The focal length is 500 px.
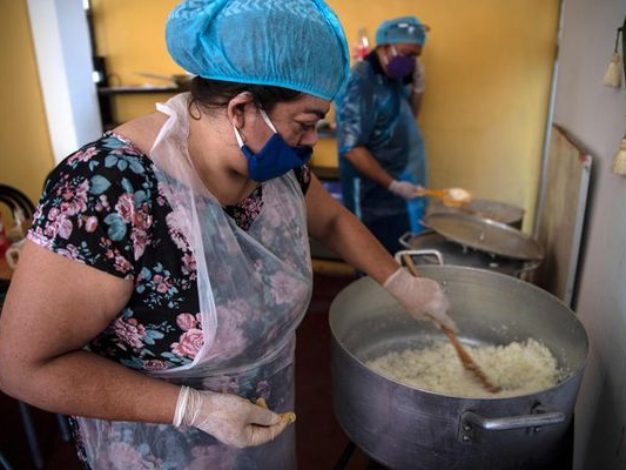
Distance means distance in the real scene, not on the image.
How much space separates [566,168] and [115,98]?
3.17 m

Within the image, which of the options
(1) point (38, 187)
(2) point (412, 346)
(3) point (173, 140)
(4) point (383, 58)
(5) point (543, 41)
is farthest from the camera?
(1) point (38, 187)

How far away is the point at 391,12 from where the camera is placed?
115 inches

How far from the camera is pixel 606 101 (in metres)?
1.38

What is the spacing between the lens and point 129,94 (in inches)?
144

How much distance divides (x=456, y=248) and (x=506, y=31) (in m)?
1.65

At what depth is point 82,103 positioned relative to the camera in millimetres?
3150

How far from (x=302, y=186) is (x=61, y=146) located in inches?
105

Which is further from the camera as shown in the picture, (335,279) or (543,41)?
(335,279)

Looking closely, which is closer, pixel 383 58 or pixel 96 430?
pixel 96 430

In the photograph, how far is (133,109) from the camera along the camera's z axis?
3.70m

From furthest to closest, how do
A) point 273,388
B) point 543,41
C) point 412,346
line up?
point 543,41
point 412,346
point 273,388

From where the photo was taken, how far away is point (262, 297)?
871mm

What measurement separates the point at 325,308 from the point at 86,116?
6.36 ft

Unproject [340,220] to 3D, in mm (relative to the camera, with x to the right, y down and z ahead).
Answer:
(66, -36, 1207)

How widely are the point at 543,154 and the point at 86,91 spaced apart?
2804mm

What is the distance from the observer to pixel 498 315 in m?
1.36

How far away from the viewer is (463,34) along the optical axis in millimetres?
2829

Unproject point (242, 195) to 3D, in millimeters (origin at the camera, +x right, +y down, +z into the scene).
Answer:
(-127, -71, 903)

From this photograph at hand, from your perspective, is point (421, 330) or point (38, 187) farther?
point (38, 187)

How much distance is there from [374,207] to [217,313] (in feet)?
5.61

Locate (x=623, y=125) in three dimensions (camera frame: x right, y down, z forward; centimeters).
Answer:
(76, -27, 120)

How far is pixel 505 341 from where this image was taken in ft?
4.52
